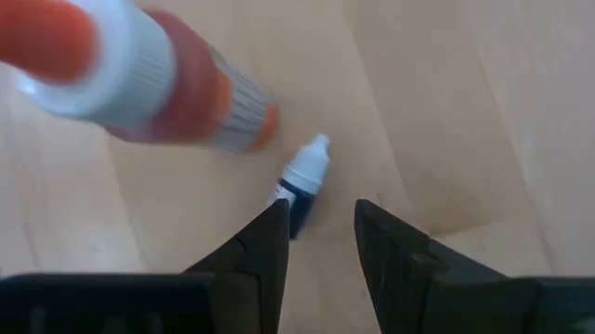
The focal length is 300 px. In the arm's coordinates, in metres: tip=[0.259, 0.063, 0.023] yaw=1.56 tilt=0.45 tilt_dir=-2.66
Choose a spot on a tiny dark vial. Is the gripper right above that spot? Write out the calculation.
Tiny dark vial: at (299, 182)
Where the gripper would land: (336, 208)
Gap right in the image: about -0.014 m
Gap up in the image: about 0.013 m
Image right, in the arm's axes = (cos(yaw), sin(yaw)) = (cos(1.56), sin(1.56)) = (0.011, 1.000)
Image up, in the arm's axes = (-sin(yaw), cos(yaw)) = (-1.000, 0.011)
Move = gap right * image right + gap up * image up = -0.014 * (0.011, 1.000) + 0.013 * (-1.000, 0.011) = (-0.013, -0.014) m
Goal = tip + move = (0.259, 0.063) + (-0.013, -0.014) = (0.246, 0.049) m
Length of the move = sqrt((-0.013)^2 + (-0.014)^2) = 0.019 m
Lined up (within 0.02 m)? 0.019 < 0.02, so yes
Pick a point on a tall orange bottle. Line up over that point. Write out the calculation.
Tall orange bottle: at (139, 85)
Where the gripper would land: (336, 208)
Gap right in the image: about -0.032 m
Gap up in the image: about 0.035 m
Image right, in the arm's axes = (cos(yaw), sin(yaw)) = (cos(1.56), sin(1.56)) = (0.011, 1.000)
Image up, in the arm's axes = (-sin(yaw), cos(yaw)) = (-1.000, 0.011)
Move = gap right * image right + gap up * image up = -0.032 * (0.011, 1.000) + 0.035 * (-1.000, 0.011) = (-0.035, -0.032) m
Goal = tip + move = (0.259, 0.063) + (-0.035, -0.032) = (0.224, 0.031) m
Length of the move = sqrt((-0.035)^2 + (-0.032)^2) = 0.047 m
Already lined up (within 0.02 m)? 0.047 >= 0.02, so no
